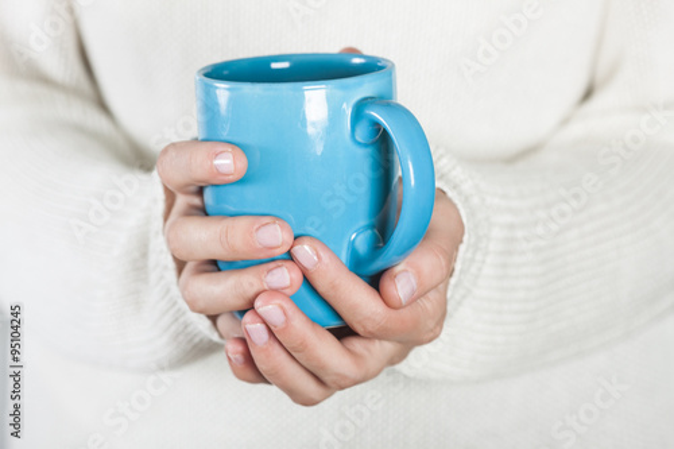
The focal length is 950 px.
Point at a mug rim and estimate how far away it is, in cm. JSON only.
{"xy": [295, 57], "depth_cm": 45.6}
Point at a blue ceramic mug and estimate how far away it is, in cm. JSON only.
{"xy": [322, 157], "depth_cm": 39.9}
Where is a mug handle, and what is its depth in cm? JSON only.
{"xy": [410, 177], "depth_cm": 38.8}
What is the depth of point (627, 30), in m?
0.60
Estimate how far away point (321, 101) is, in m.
0.39
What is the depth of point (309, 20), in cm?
59.3
